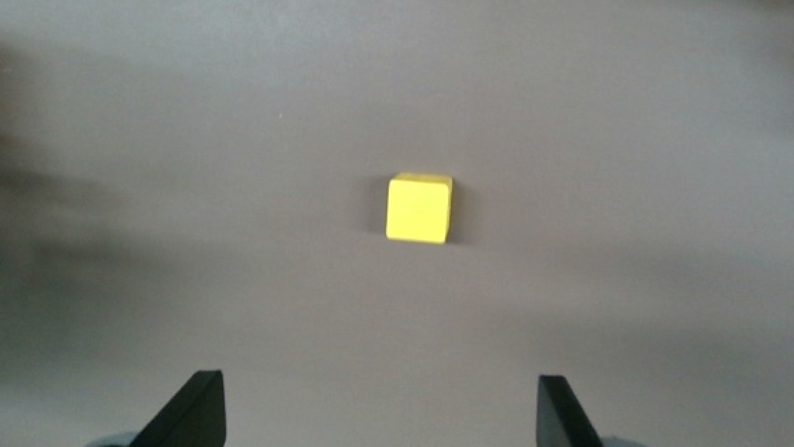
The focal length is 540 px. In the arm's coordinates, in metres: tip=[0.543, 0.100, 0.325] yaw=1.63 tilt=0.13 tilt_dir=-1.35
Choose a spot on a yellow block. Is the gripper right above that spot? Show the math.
Yellow block: pixel (419, 197)
Spot straight below the gripper: (446, 222)
Offset right in the image ≈ -0.021 m
Offset up in the image ≈ 0.020 m
Image right, in the arm's axes = (cos(yaw), sin(yaw)) = (cos(1.63), sin(1.63)) = (-0.059, 0.998)
Image up, in the arm's axes = (-sin(yaw), cos(yaw)) = (-0.998, -0.059)
Move = offset right × image right + offset up × image up = -0.021 × (-0.059, 0.998) + 0.020 × (-0.998, -0.059) = (-0.019, -0.022) m
Target = tip + move = (0.543, 0.100) + (-0.019, -0.022) = (0.524, 0.078) m
Distance to move = √((-0.019)² + (-0.022)²) = 0.029 m
Lined up (within 0.02 m)? 0.029 ≥ 0.02, so no
